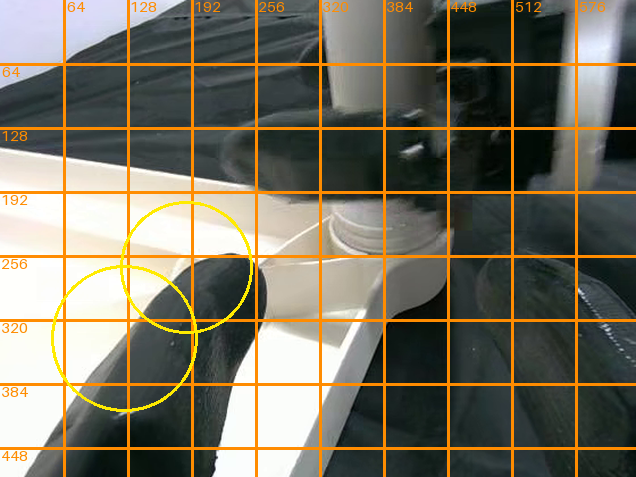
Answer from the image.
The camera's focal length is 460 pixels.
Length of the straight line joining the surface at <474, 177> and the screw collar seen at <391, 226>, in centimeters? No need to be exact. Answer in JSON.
{"estimate_cm": 5}

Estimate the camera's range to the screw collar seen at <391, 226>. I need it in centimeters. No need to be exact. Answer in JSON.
{"estimate_cm": 17}

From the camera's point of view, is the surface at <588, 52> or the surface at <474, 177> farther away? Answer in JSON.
{"estimate": "surface at <474, 177>"}

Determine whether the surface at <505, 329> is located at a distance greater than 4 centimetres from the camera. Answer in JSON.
{"estimate": true}

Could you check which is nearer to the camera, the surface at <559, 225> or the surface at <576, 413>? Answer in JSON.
{"estimate": "surface at <576, 413>"}

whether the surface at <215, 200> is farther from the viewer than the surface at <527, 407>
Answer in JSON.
{"estimate": true}

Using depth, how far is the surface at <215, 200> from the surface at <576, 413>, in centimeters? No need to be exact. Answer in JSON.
{"estimate_cm": 18}

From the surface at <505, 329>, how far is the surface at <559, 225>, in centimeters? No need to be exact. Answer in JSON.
{"estimate_cm": 15}

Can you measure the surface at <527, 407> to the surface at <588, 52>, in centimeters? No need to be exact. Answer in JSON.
{"estimate_cm": 8}

